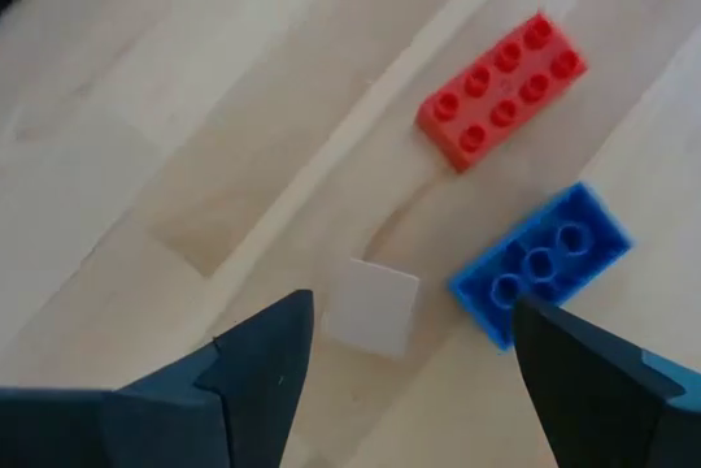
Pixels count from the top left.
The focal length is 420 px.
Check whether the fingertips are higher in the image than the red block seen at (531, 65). No.
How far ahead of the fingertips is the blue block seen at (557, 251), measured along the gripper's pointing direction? The gripper's remaining advance to be level with the blue block seen at (557, 251) is 2.1 inches.
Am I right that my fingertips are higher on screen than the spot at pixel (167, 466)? Yes.
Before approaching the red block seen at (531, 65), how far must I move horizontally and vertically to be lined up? Depth aside, aligning with the red block seen at (531, 65) needs a move of 2.0 inches right and 2.5 inches up.
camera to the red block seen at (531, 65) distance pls The red block seen at (531, 65) has a depth from the camera of 6.5 inches.
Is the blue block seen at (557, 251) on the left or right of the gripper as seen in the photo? Aligning the TCP with the blue block seen at (557, 251) requires a shift to the right.
